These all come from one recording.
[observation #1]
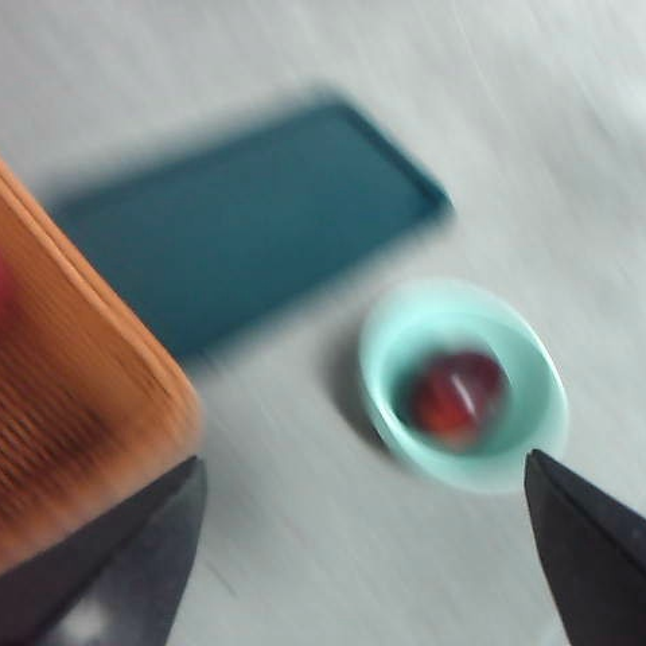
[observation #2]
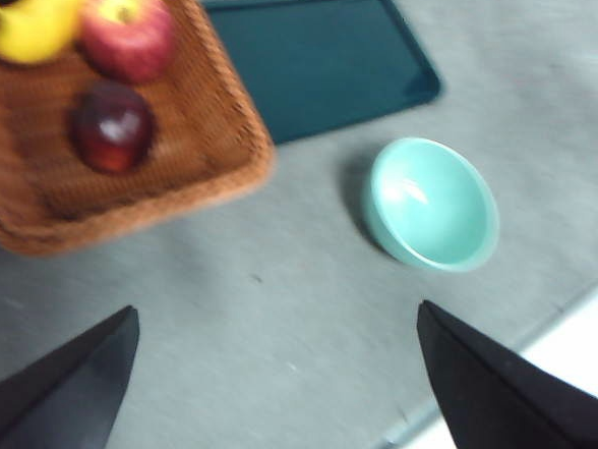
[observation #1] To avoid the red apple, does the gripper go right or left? left
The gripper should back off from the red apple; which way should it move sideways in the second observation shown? right
